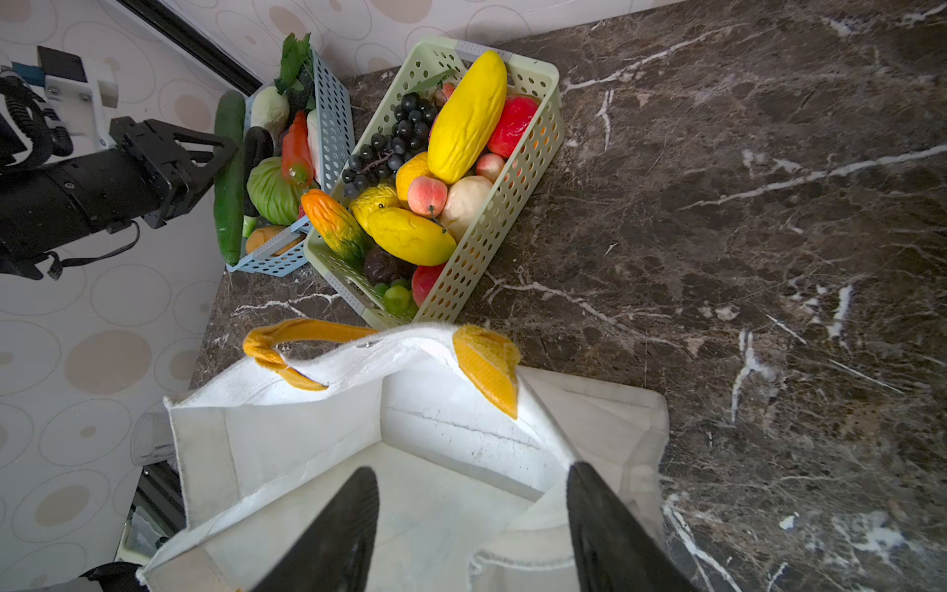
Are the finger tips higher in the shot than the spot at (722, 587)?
yes
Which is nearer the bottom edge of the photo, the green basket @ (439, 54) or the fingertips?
the fingertips
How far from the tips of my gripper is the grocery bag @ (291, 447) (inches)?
9.1
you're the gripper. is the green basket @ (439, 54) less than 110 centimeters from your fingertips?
yes
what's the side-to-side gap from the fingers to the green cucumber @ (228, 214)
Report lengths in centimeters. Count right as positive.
-28.5
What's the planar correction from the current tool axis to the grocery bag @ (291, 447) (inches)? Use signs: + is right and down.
-5.6, 5.2
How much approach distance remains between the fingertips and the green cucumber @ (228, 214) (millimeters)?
331
